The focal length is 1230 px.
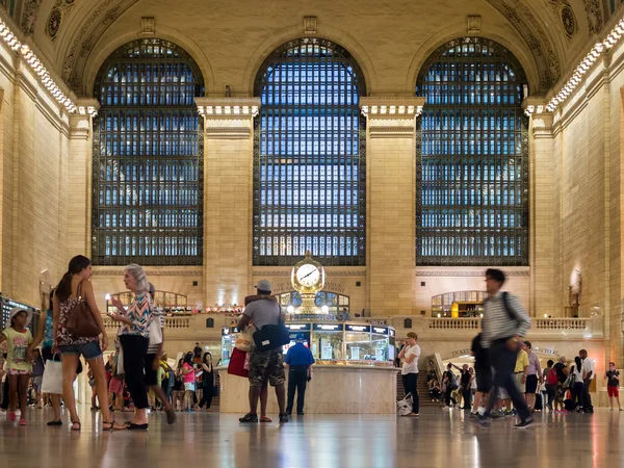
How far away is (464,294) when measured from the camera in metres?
47.8

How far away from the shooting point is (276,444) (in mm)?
10312

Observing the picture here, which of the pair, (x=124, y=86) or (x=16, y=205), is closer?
(x=16, y=205)

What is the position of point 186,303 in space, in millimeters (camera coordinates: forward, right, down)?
(47938, -4900, 2704)

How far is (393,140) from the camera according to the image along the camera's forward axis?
47.7 metres

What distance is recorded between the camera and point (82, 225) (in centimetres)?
4794

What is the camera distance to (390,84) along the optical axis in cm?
4791

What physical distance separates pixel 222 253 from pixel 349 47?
9550mm

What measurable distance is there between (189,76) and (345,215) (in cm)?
833

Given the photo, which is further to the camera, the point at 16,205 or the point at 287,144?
the point at 287,144

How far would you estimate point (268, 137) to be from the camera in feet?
160

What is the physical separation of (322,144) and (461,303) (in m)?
8.36

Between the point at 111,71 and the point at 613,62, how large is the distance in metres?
20.2

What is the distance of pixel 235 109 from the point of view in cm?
4781

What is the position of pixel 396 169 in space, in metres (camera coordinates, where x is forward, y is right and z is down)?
(47.62, 3.29, -2.52)

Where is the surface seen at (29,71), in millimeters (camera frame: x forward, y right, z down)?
(41250, -9500, -5476)

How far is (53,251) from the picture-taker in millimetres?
45656

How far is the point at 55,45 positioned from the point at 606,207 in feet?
66.8

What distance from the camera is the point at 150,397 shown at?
2772 centimetres

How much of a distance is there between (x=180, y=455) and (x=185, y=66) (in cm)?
4086

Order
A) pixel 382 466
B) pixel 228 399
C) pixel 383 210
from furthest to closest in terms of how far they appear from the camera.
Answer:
pixel 383 210
pixel 228 399
pixel 382 466

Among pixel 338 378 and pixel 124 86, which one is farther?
pixel 124 86

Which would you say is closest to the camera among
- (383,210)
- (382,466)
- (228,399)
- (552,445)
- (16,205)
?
(382,466)
